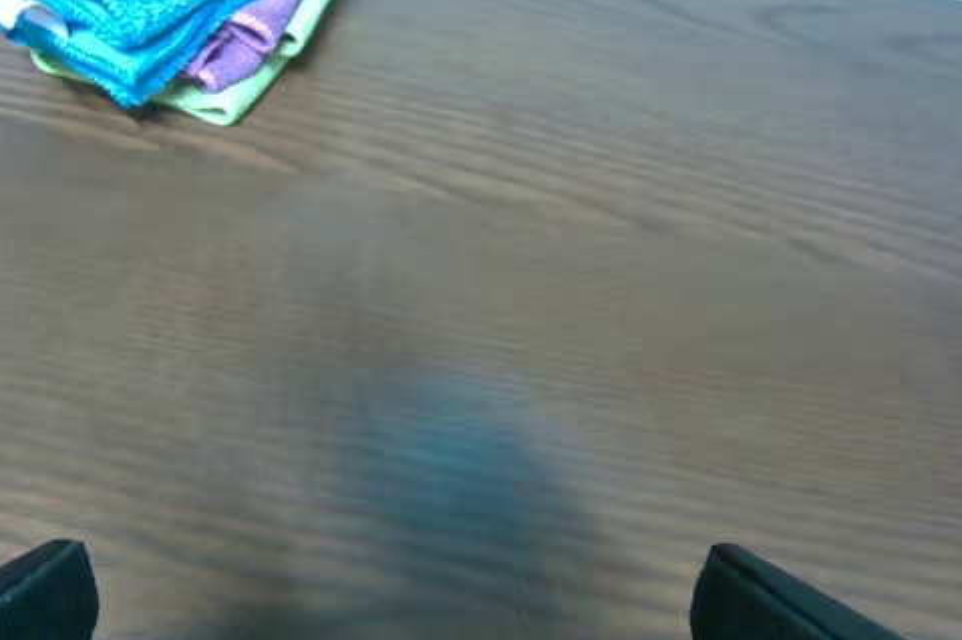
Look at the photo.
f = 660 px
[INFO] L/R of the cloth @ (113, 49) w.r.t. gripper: Left.
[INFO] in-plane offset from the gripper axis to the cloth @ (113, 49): Left 11cm; up 6cm.
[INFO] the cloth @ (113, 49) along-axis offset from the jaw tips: 21cm.
